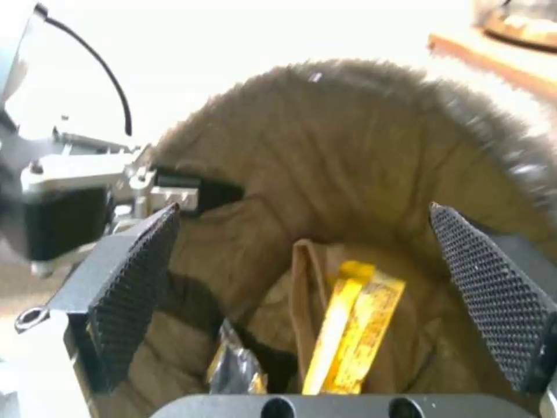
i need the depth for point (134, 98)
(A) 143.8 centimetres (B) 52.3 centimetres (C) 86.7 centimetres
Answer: (B)
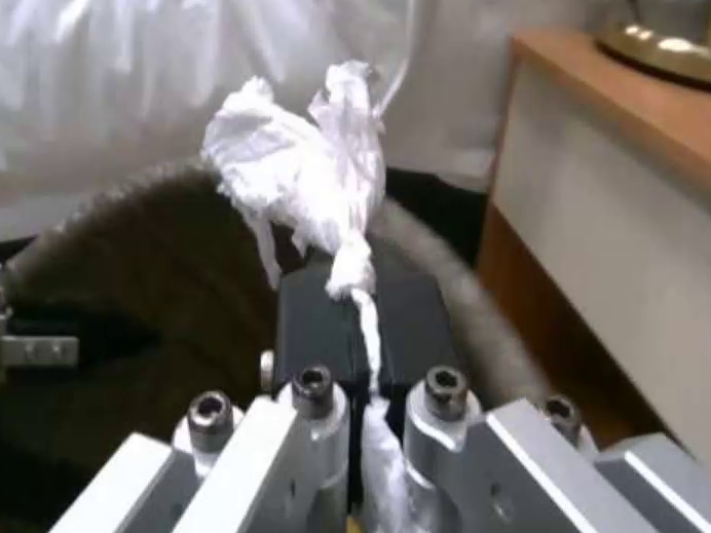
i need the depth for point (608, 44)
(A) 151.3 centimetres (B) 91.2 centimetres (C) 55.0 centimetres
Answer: (C)
